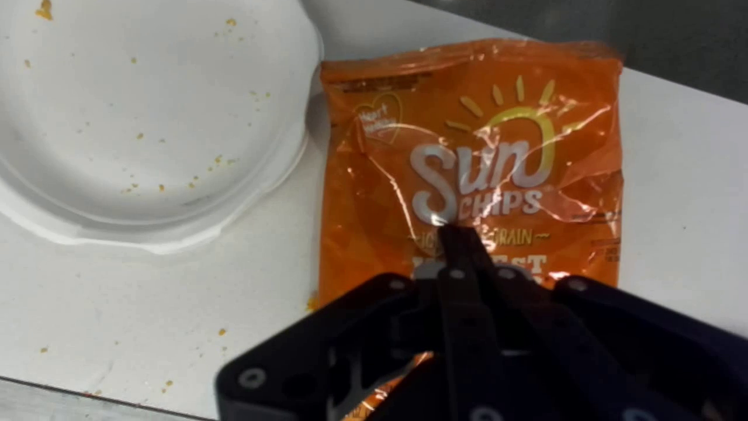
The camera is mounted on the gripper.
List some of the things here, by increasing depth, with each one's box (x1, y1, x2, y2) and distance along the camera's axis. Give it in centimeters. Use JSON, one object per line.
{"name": "orange chip bag", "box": [319, 40, 623, 305], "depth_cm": 15.7}
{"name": "white plate", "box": [0, 0, 321, 253], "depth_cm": 18.2}

